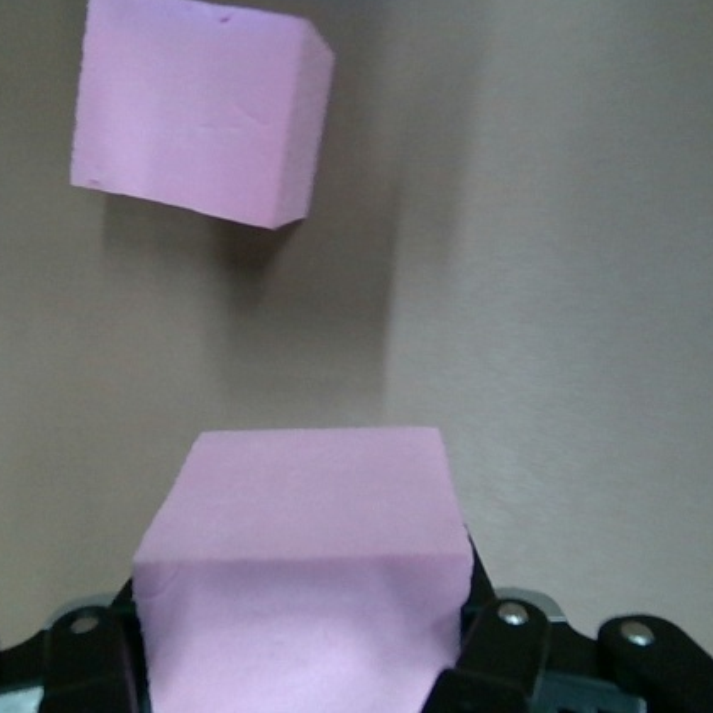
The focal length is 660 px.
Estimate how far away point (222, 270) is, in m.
0.258
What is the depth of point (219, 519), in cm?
12.5
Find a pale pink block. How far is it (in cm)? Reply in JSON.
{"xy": [305, 556], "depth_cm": 11.1}
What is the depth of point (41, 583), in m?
0.294
